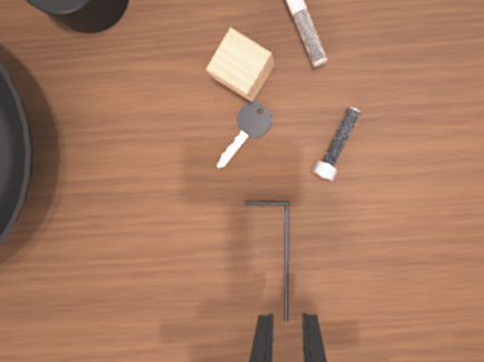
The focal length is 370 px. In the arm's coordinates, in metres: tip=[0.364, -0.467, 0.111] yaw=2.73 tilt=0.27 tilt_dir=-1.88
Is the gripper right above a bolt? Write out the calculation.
Bolt: at (336, 145)
Where the gripper would land: (291, 271)
Offset right in the picture ~ 0.030 m
Offset up in the picture ~ 0.085 m
Picture right, in the arm's axes = (cos(yaw), sin(yaw)) = (cos(2.73), sin(2.73)) = (-0.916, 0.400)
Picture up, in the arm's axes = (-sin(yaw), cos(yaw)) = (-0.400, -0.916)
Move = offset right * picture right + offset up * picture up = 0.030 * (-0.916, 0.400) + 0.085 * (-0.400, -0.916) = (-0.061, -0.066) m
New position = tip + move = (0.364, -0.467) + (-0.061, -0.066) = (0.303, -0.533) m
Length of the move = sqrt((-0.061)**2 + (-0.066)**2) = 0.090 m
Lined up (within 0.02 m)? 0.090 >= 0.02, so no
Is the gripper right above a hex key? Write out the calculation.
Hex key: at (286, 248)
Where the gripper would land: (291, 271)
Offset right in the picture ~ -0.003 m
Offset up in the picture ~ 0.017 m
Picture right, in the arm's axes = (cos(yaw), sin(yaw)) = (cos(2.73), sin(2.73)) = (-0.916, 0.400)
Picture up, in the arm's axes = (-sin(yaw), cos(yaw)) = (-0.400, -0.916)
Move = offset right * picture right + offset up * picture up = -0.003 * (-0.916, 0.400) + 0.017 * (-0.400, -0.916) = (-0.004, -0.017) m
New position = tip + move = (0.364, -0.467) + (-0.004, -0.017) = (0.360, -0.484) m
Length of the move = sqrt((-0.004)**2 + (-0.017)**2) = 0.017 m
Lined up (within 0.02 m)? 0.017 < 0.02, so yes
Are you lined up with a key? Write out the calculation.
Key: at (248, 128)
Where the gripper would land: (291, 271)
Offset right in the picture ~ -0.028 m
Offset up in the picture ~ 0.098 m
Picture right, in the arm's axes = (cos(yaw), sin(yaw)) = (cos(2.73), sin(2.73)) = (-0.916, 0.400)
Picture up, in the arm's axes = (-sin(yaw), cos(yaw)) = (-0.400, -0.916)
Move = offset right * picture right + offset up * picture up = -0.028 * (-0.916, 0.400) + 0.098 * (-0.400, -0.916) = (-0.014, -0.101) m
New position = tip + move = (0.364, -0.467) + (-0.014, -0.101) = (0.350, -0.568) m
Length of the move = sqrt((-0.014)**2 + (-0.101)**2) = 0.102 m
Lined up (within 0.02 m)? 0.102 >= 0.02, so no
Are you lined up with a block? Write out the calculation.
Block: at (241, 64)
Where the gripper would land: (291, 271)
Offset right in the picture ~ -0.028 m
Offset up in the picture ~ 0.133 m
Picture right, in the arm's axes = (cos(yaw), sin(yaw)) = (cos(2.73), sin(2.73)) = (-0.916, 0.400)
Picture up, in the arm's axes = (-sin(yaw), cos(yaw)) = (-0.400, -0.916)
Move = offset right * picture right + offset up * picture up = -0.028 * (-0.916, 0.400) + 0.133 * (-0.400, -0.916) = (-0.028, -0.133) m
New position = tip + move = (0.364, -0.467) + (-0.028, -0.133) = (0.336, -0.600) m
Length of the move = sqrt((-0.028)**2 + (-0.133)**2) = 0.136 m
Lined up (within 0.02 m)? 0.136 >= 0.02, so no
